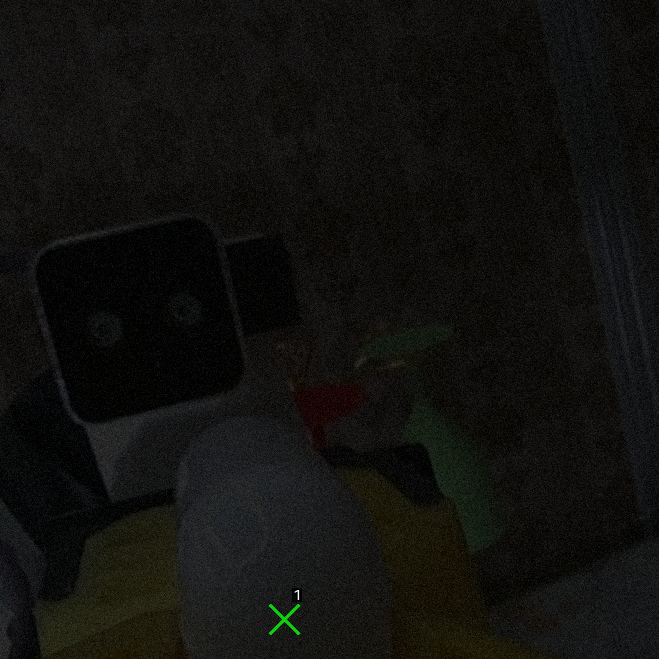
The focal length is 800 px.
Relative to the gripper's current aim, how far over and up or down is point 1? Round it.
Roughly 0 centimetres to the left and 2 centimetres up.
